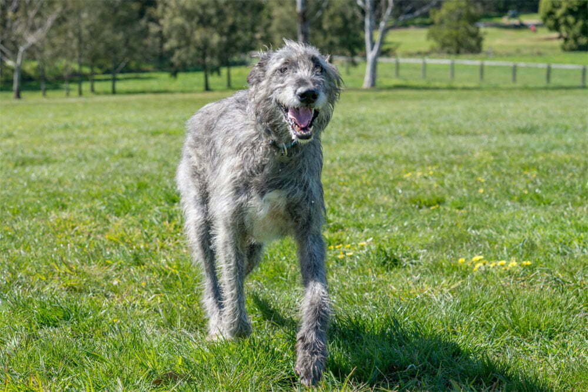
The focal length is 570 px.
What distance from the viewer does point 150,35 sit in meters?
49.6

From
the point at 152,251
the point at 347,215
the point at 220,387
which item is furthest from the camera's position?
the point at 347,215

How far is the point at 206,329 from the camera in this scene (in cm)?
429

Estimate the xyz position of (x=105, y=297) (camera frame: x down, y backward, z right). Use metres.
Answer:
(0.85, -4.80, -1.58)

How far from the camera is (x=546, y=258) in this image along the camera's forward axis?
17.3 feet

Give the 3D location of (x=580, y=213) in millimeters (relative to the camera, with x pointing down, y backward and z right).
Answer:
(198, -6652, 3323)

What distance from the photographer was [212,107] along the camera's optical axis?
5074mm

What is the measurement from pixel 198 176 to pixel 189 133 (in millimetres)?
534

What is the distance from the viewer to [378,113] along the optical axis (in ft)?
63.8

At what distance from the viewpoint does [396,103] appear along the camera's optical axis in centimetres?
2561

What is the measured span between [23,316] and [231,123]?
82.8 inches

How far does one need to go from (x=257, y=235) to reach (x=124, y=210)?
3531mm

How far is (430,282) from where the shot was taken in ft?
16.0

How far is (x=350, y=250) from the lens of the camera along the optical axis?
5.74 meters

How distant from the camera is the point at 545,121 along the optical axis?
53.1 feet

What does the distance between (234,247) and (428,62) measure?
58478mm

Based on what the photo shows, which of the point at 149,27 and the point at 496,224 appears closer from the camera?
the point at 496,224

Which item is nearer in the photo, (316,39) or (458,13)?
(316,39)

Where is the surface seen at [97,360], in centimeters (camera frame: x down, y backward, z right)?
(102, -355, -122)

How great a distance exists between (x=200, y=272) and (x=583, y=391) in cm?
302

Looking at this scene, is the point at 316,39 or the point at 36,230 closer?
the point at 36,230

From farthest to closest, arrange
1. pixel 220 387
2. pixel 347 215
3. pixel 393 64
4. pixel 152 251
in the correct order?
pixel 393 64 > pixel 347 215 > pixel 152 251 > pixel 220 387

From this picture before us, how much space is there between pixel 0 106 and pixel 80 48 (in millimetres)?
15706
